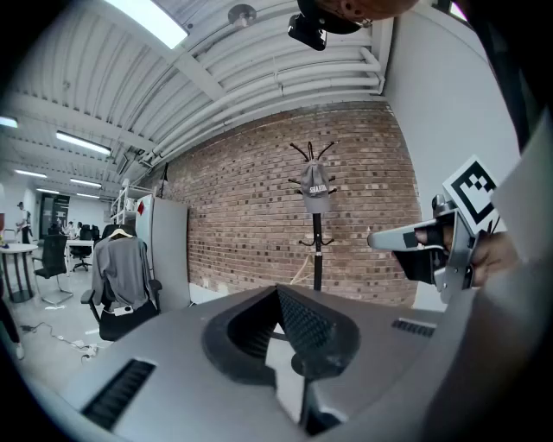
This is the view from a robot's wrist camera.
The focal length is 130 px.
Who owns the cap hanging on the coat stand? Can't tell from the photo.
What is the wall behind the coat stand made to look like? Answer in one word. Brick
Please report the distance between the lens and pixel <248, 171>. Report lengths in meters. Number only. 1.44
From the camera's viewpoint, is the cap near <317, 189> closer in than pixel <232, 225>? yes
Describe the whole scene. This is a wide-angle view of an office with a white ceiling, exposed pipes and bright ceiling lights. A coat stand stands against the far wall, a grey garment hangs over a chair on the left, and more chairs and tables are further back. Gripper parts fill the bottom of the view, and a hand on the right holds a device with a black-and-white square marker.
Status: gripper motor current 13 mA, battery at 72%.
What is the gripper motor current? 13 mA
Which of pixel <242, 276> or pixel <189, 157> is the shorter distance from the camera? pixel <242, 276>
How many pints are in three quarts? There are six pints in three quarts.
